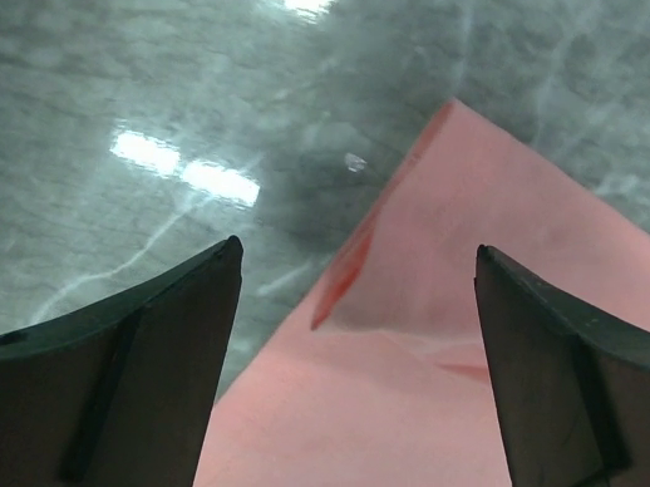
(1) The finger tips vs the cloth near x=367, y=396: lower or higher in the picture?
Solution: In the picture, the finger tips appear higher than the cloth near x=367, y=396.
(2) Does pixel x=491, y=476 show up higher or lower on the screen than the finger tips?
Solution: In the image, pixel x=491, y=476 appears lower than the finger tips.
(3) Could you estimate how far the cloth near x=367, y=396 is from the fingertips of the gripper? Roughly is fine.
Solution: Around 4 in, I'd say.
